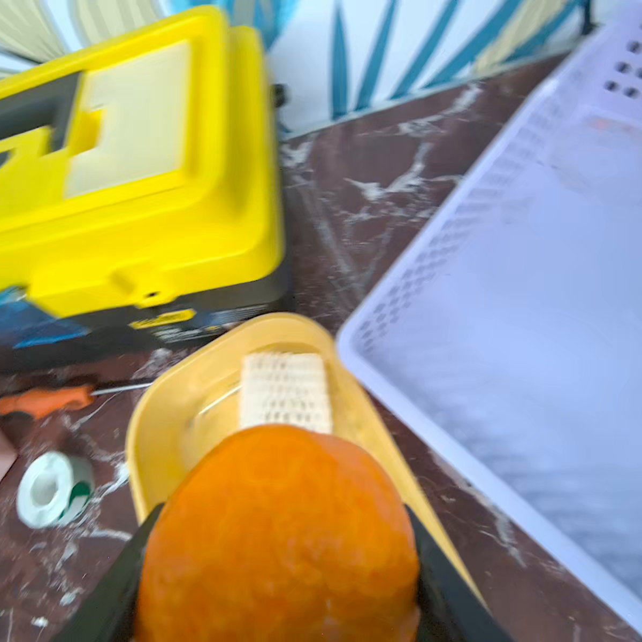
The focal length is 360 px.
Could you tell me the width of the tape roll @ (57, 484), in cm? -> It's about 5.9 cm across.
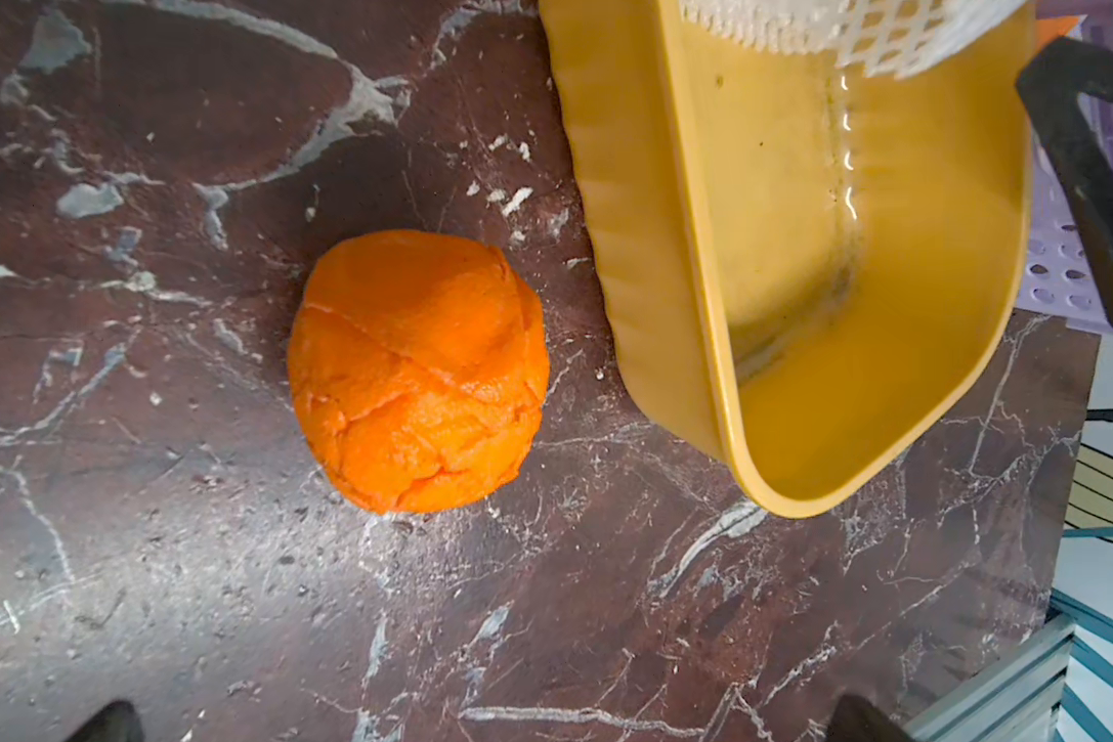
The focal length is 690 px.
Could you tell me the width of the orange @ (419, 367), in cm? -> It's about 6.1 cm across.
